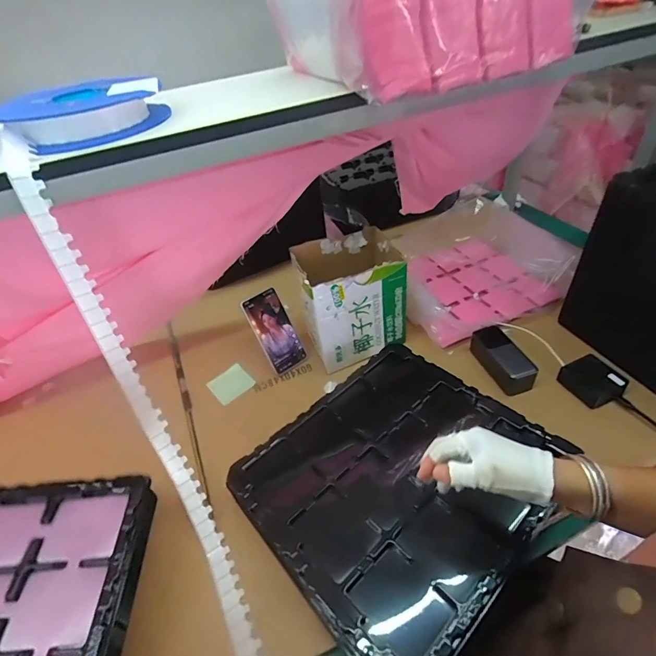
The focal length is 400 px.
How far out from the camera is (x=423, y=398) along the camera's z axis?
0.647 meters

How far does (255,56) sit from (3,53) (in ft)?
3.180

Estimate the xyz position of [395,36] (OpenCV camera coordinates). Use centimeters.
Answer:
(7.6, -33.2, 45.4)

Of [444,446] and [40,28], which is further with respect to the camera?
[40,28]

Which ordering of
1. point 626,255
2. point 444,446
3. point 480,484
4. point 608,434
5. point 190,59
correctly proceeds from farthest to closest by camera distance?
1. point 190,59
2. point 626,255
3. point 608,434
4. point 444,446
5. point 480,484

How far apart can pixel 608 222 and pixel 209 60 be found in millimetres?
1068

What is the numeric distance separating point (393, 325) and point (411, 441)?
0.261m

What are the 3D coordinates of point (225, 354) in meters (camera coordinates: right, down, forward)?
(-0.214, 0.055, 0.830)

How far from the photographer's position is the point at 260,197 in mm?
731

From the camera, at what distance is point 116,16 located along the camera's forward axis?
1112 millimetres

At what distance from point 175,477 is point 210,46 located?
41.88 inches

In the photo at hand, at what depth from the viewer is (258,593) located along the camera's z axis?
51.0 cm

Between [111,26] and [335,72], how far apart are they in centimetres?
102.0

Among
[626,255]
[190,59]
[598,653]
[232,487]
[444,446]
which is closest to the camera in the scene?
[598,653]

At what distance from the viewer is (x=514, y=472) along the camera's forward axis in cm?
39.7

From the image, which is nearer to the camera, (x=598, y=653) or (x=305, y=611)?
(x=598, y=653)

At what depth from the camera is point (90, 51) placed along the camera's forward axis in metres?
1.254

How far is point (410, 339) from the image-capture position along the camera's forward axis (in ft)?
2.806

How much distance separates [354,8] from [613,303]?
0.702 metres

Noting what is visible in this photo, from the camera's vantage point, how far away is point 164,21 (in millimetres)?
1049

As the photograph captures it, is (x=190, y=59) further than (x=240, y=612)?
Yes

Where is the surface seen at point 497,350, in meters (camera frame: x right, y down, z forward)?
(0.306, 0.040, 0.720)

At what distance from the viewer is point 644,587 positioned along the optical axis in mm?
265
